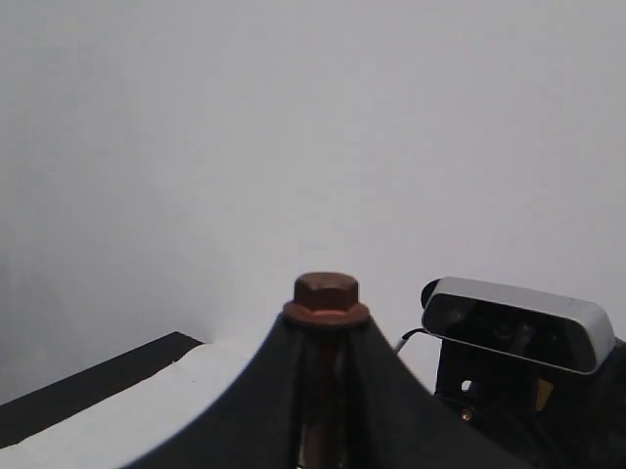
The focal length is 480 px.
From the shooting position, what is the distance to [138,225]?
847 mm

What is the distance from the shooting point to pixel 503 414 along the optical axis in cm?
21.7

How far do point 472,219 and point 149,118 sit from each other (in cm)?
54.1

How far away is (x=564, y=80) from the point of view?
549 mm

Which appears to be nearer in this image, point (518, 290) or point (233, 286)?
point (518, 290)

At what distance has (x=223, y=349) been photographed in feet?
2.63

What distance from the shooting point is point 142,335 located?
2.865ft

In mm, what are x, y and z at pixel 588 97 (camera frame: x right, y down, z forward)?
(304, -129, 541)

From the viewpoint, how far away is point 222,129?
0.75 m

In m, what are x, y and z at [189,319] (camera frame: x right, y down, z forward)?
(-0.212, 0.182, 0.825)

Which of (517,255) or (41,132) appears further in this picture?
(41,132)

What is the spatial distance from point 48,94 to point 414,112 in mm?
679

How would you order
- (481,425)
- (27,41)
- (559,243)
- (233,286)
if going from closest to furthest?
(481,425) → (559,243) → (233,286) → (27,41)

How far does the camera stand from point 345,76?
2.162ft

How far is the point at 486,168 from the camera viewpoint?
0.60 metres

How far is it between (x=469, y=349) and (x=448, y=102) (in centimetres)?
44.1

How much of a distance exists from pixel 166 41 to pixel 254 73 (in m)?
0.17

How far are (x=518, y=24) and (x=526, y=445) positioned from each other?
497 mm

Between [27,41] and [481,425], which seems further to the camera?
[27,41]

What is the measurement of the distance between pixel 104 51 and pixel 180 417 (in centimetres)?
60.7

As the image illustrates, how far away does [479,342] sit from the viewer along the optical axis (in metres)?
0.21

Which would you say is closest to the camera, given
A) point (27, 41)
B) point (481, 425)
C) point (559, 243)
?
point (481, 425)

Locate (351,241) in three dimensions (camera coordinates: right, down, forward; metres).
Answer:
(0.054, 0.040, 0.685)
